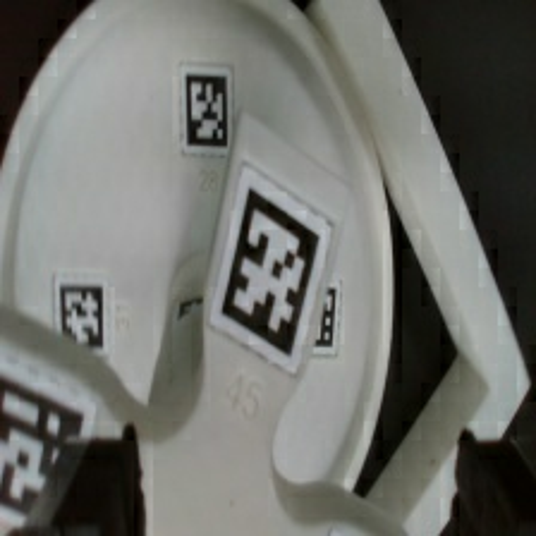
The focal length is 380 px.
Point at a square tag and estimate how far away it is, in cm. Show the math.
Position in the image: (204, 89)
Opposite edges: (183, 110), (230, 110)
Span in the image = 230 - 183 = 47 px
True span ≈ 2.4 cm
Distance from the camera = focal length · true span / span in the image = 380 · 2.4 / 47 = 19.4 cm
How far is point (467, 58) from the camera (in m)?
0.22
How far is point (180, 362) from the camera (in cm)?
12.5
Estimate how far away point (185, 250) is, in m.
0.20
